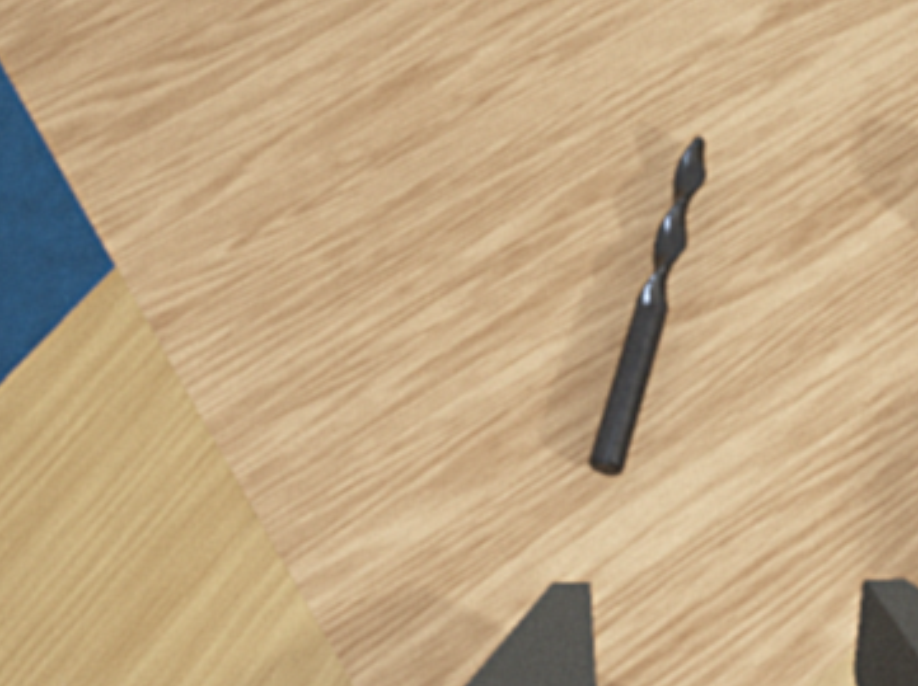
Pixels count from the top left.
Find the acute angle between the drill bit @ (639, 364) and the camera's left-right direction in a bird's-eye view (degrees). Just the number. 71
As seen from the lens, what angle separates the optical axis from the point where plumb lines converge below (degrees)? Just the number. 31
